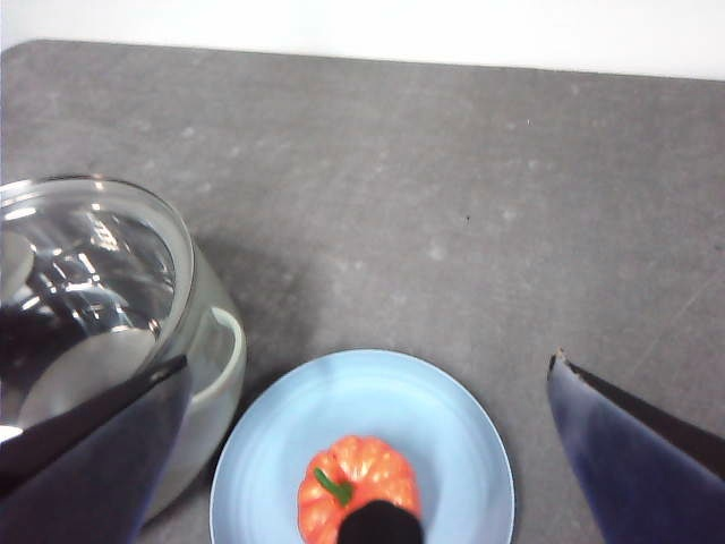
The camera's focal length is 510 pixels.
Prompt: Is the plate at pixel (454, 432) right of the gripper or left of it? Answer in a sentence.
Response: I'm going with right.

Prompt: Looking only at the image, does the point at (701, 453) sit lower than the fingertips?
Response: Yes.

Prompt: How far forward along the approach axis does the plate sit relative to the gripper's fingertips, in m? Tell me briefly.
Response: Close to 0.192 m.

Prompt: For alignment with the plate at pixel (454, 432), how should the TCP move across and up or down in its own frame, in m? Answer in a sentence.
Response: Shift 0.062 m right and 0.174 m down.

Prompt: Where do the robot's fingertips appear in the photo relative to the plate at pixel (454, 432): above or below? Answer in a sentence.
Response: In the photo, the robot's fingertips are above the plate at pixel (454, 432).

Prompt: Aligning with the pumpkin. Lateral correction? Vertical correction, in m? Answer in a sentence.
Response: Correction is 0.007 m left and 0.159 m down.

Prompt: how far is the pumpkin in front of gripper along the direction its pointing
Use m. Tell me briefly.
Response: Still 0.126 m.

